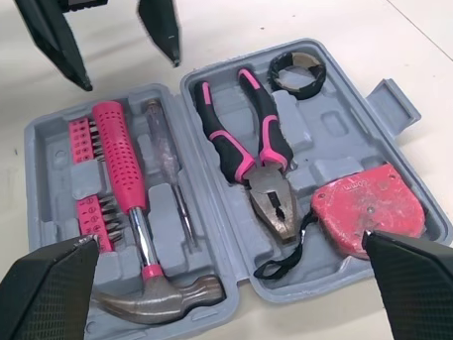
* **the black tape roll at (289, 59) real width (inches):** 1.7
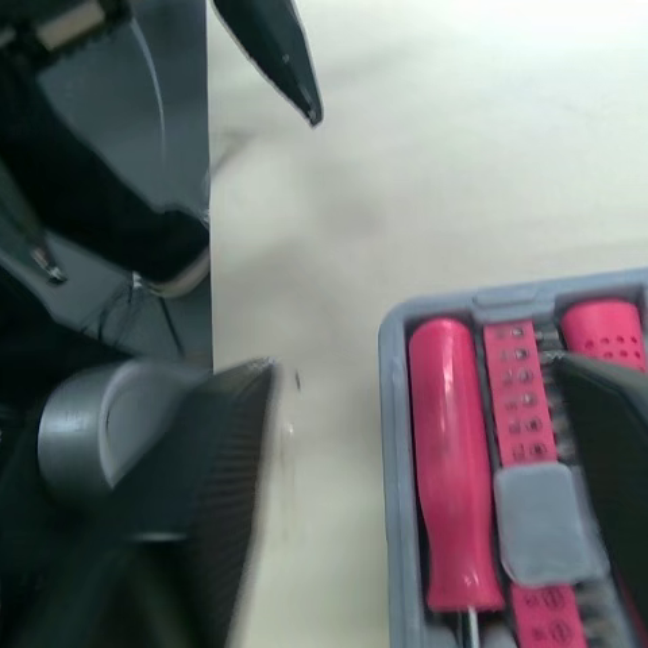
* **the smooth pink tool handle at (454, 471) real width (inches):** 0.8
